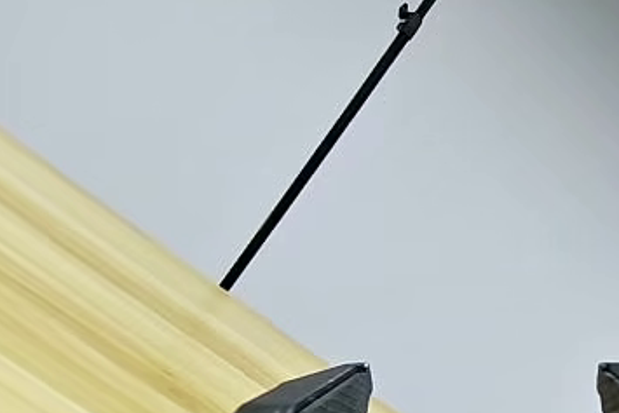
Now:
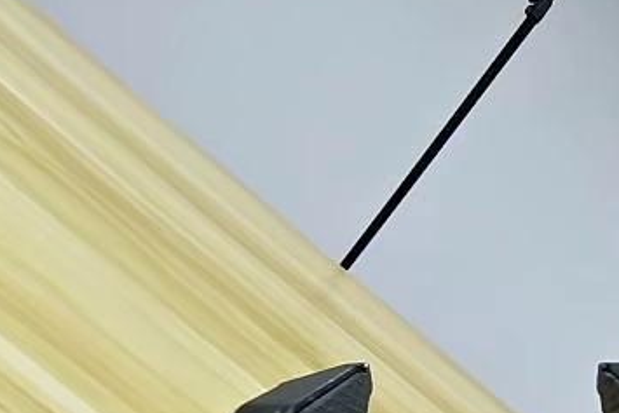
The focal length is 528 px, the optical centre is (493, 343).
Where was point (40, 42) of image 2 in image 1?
out of view
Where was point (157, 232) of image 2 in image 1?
out of view
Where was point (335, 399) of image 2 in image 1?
on the gripper
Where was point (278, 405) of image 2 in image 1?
on the gripper
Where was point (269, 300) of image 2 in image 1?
[130, 332]
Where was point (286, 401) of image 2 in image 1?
on the gripper
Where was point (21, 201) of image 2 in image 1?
out of view
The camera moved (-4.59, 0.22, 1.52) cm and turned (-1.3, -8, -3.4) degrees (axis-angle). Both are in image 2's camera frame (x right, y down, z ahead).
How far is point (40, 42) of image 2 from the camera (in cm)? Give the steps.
Same point in image 1: out of view, so can't triangulate
Estimated depth ≈ 66.1 cm
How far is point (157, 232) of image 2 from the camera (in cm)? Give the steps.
Same point in image 1: out of view, so can't triangulate
Estimated depth ≈ 49.0 cm
